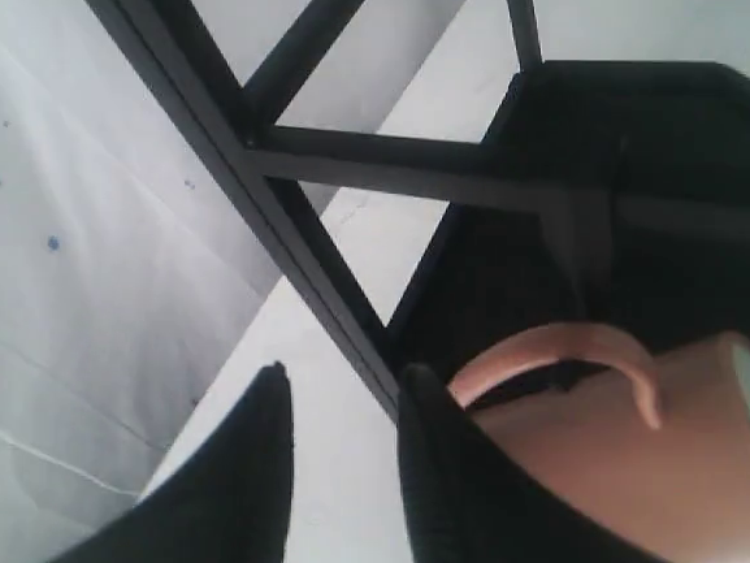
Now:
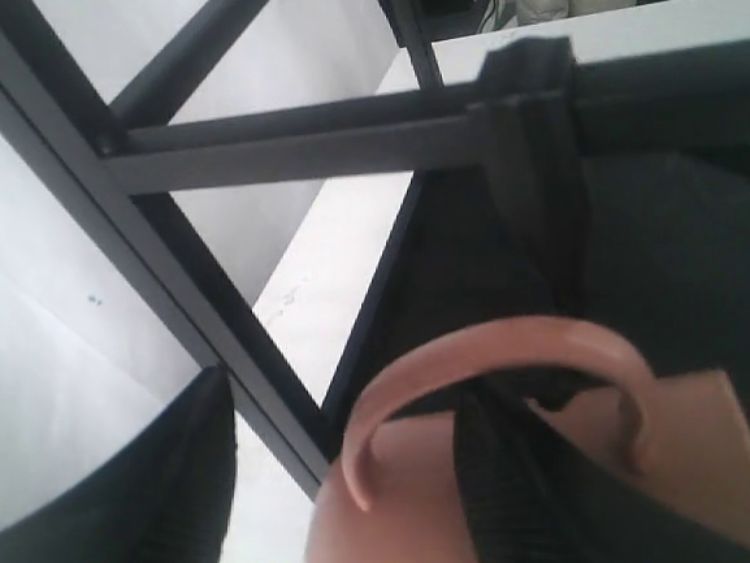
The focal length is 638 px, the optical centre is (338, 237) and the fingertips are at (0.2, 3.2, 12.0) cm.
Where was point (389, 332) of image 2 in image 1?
[447, 277]
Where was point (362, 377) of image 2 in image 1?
[423, 309]
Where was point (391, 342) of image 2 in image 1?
[449, 288]
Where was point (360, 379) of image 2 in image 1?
[421, 309]
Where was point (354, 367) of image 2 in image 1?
[413, 297]
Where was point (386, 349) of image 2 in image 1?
[444, 290]
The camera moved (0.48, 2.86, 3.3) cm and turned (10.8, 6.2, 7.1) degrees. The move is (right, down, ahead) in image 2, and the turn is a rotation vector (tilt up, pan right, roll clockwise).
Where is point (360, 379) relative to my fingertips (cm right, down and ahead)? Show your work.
In image 1: (421, 309)
Lens distortion: small
Corrected for the turn = (421, 309) rotated by (-10.8, -6.2, -7.1) degrees = (369, 426)
Shift in y = 426 − 379 = 47 px
Pixels from centre = 426 − 237 = 189 px
Depth = (focal length × move down − pixels from centre × move ahead) / shift = (638 × 2.86 − 189 × 3.3) / 47 = (1824.68 − 623.7) / 47 = 1200.98 / 47 = 25.6 cm
Right of the camera = (x − centre x) × depth / focal length = (360 − 338) × 25.6 / 638 = 0.9 cm
Down from the camera = (y − centre y) × depth / focal length = (379 − 237) × 25.6 / 638 = 5.7 cm
From the fingertips = (right, down, depth) − fingertips = (0.9, 5.7, 25.6) − (0.2, 3.2, 12.0) = (0.7, 2.5, 13.6) cm
If I closed now, would that point be between the fingertips? no
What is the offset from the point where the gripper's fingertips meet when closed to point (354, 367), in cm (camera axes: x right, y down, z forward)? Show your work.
In image 1: (413, 297)
Lens distortion: small
Corrected for the turn = (413, 297) rotated by (-10.8, -6.2, -7.1) degrees = (360, 415)
Shift in y = 415 − 367 = 48 px
Pixels from centre = 415 − 237 = 178 px
Depth = (focal length × move down − pixels from centre × move ahead) / shift = (638 × 2.86 − 178 × 3.3) / 48 = (1824.68 − 587.4) / 48 = 1237.28 / 48 = 25.8 cm
Right of the camera = (x − centre x) × depth / focal length = (354 − 338) × 25.8 / 638 = 0.6 cm
Down from the camera = (y − centre y) × depth / focal length = (367 − 237) × 25.8 / 638 = 5.3 cm
From the fingertips = (right, down, depth) − fingertips = (0.6, 5.3, 25.8) − (0.2, 3.2, 12.0) = (0.4, 2.1, 13.8) cm
If I closed now, would that point be between the fingertips? no
